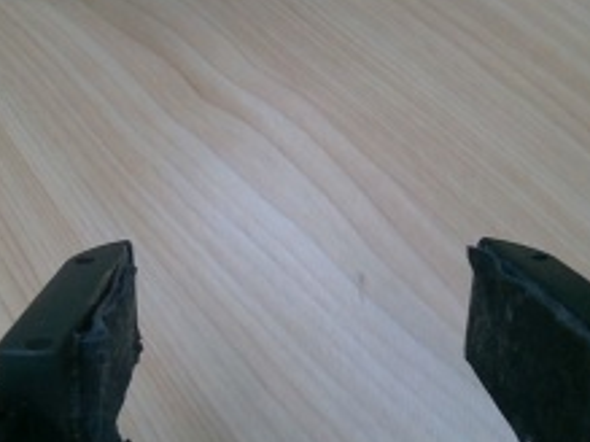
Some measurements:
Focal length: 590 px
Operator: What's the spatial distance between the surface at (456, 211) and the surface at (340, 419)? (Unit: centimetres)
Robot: roughly 8.8 cm
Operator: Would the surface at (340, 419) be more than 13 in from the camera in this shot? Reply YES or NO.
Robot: NO
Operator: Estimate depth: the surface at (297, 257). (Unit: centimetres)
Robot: roughly 19.5 cm
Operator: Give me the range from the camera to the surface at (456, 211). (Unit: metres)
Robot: roughly 0.213 m
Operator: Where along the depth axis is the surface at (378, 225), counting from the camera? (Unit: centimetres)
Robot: roughly 20.6 cm
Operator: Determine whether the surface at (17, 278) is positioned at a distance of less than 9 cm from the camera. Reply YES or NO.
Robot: NO
